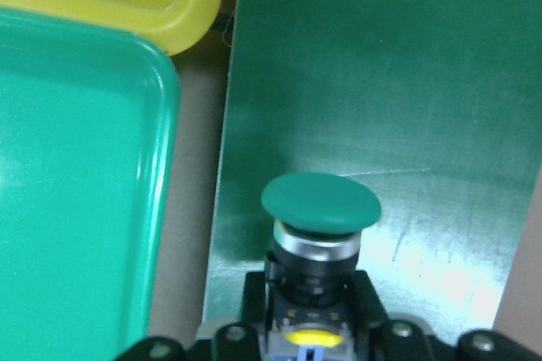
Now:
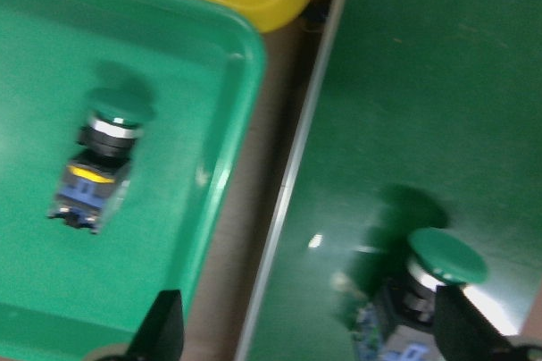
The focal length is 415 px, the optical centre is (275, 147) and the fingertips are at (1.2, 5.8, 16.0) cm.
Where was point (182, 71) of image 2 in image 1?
[102, 101]
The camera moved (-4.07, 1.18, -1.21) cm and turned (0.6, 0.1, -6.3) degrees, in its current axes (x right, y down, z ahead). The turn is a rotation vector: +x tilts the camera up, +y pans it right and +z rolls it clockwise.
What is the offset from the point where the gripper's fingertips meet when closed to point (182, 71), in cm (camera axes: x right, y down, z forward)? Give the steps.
In image 1: (102, 101)
Lens distortion: small
Corrected for the turn = (102, 101) rotated by (-0.6, -0.1, 6.3) degrees = (107, 87)
Parallax in x = 107 - 182 = -75 px
Pixels from centre = 107 - 275 = -168 px
Depth = (focal length · move right - pixels from centre · move ahead) / parallax = (415 · (-4.07) - (-168) · (-1.21)) / (-75) = (-1689.05 - 203.28) / (-75) = -1892.33 / (-75) = 25.2 cm
Right of the camera = (x - centre x) · depth / focal length = (182 - 275) · 25.2 / 415 = -5.6 cm
Down from the camera = (y - centre y) · depth / focal length = (71 - 147) · 25.2 / 415 = -4.6 cm
Offset = (right, down, depth) - fingertips = (-5.6, -4.6, 25.2) - (1.2, 5.8, 16.0) = (-6.8, -10.4, 9.2) cm
Is that point where the fingertips would close? no
